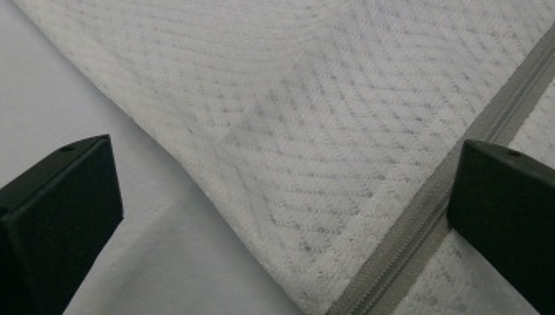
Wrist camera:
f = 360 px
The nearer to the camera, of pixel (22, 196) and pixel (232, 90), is pixel (22, 196).
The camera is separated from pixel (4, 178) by 12.3 cm.
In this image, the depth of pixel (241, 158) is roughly 12.5 cm.
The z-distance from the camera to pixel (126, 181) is 12.2 cm.
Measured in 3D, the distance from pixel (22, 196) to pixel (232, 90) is 8.6 cm.
